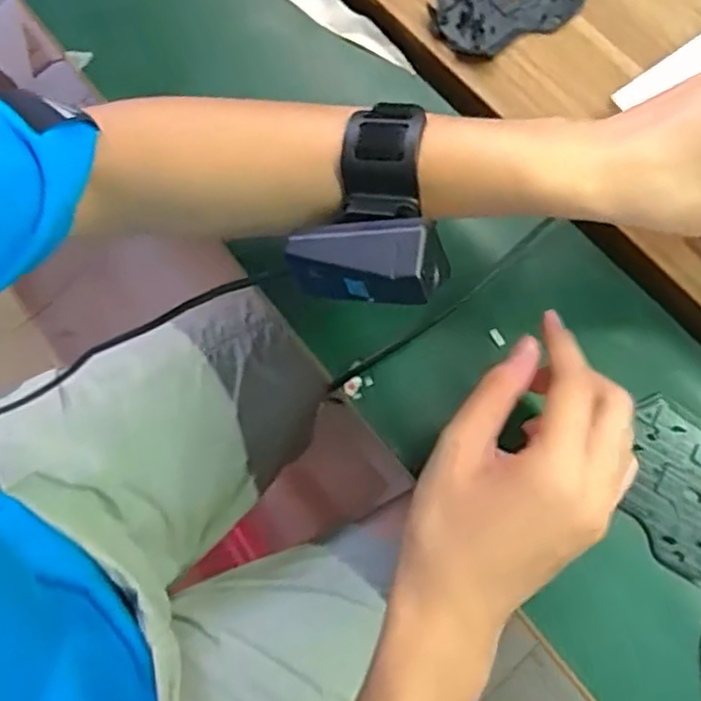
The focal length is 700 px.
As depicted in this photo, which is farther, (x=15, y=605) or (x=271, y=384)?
(x=271, y=384)

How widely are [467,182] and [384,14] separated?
8.32 inches

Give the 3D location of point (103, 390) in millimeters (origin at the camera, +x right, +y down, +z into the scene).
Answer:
(-188, 22, 595)

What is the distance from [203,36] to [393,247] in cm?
29.0

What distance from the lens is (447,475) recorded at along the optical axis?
336 millimetres

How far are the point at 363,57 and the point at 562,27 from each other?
0.451 feet

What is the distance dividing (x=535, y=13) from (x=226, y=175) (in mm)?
243

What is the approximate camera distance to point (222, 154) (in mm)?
321

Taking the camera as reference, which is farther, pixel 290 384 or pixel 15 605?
pixel 290 384

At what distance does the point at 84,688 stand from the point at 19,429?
194 millimetres

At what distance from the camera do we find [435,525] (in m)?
0.335

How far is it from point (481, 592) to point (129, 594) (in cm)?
31.3

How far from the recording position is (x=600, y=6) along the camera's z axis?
41.9cm

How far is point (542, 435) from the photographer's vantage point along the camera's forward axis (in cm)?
31.9

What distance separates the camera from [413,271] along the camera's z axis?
0.929ft

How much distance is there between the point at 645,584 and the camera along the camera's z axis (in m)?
0.397

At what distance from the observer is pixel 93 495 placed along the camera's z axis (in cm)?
58.7

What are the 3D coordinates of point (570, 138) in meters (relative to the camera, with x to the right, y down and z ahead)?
(0.096, -0.092, 0.283)

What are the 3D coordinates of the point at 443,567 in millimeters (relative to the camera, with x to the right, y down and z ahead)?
(43, 88, 330)

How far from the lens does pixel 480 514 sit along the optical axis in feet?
1.068
